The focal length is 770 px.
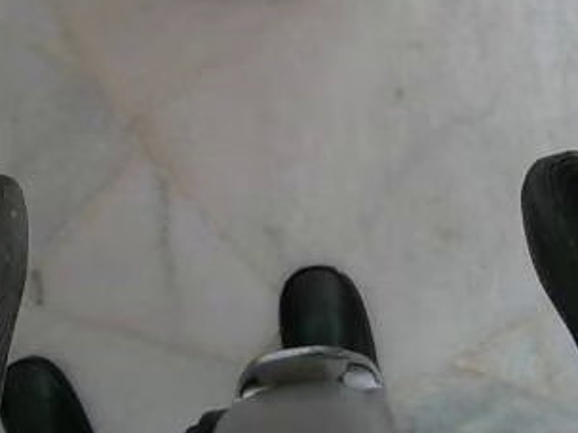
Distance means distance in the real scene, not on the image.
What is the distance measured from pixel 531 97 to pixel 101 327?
404 mm

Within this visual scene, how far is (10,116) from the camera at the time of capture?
685 millimetres

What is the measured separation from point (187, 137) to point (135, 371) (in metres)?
0.204

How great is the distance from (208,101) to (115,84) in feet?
0.287

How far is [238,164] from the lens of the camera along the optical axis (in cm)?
65.9

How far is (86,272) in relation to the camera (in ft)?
2.198

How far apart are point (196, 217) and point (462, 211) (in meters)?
0.217

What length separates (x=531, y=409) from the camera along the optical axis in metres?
0.623

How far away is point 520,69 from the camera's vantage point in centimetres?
63.7

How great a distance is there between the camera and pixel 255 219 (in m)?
0.655

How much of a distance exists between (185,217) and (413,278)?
0.638ft

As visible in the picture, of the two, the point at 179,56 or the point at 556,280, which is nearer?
the point at 556,280

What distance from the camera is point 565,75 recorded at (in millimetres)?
633

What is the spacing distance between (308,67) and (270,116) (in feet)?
0.174

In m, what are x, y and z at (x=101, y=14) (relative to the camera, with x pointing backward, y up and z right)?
(-0.678, 0.182, -0.169)

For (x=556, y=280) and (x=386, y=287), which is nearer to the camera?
(x=556, y=280)

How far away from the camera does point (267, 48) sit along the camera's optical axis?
0.661 m

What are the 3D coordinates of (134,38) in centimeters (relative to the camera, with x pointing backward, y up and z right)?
(-67.4, 15.8, -13.8)

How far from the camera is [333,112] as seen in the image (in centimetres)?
65.2

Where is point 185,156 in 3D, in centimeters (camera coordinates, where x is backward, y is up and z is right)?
(-66.5, 5.1, -9.0)

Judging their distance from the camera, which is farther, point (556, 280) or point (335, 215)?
point (335, 215)
